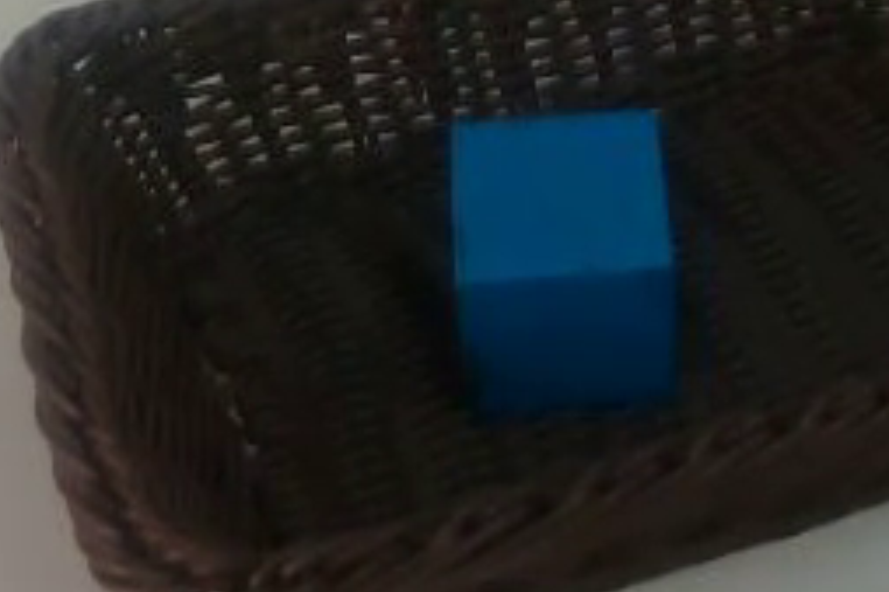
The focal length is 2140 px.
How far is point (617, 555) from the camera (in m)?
0.478
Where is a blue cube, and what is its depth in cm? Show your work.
Position in the image: (565, 271)
Opposite edges: (556, 115), (571, 409)
Apparent size = sqrt((571 - 556)**2 + (409 - 115)**2) = 294 px
True size ~ 7.0 cm
Distance from the camera = focal length * true size / apparent size = 2140 * 7.0 / 294 = 51.0 cm
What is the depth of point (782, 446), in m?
0.448
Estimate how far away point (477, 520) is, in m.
0.429
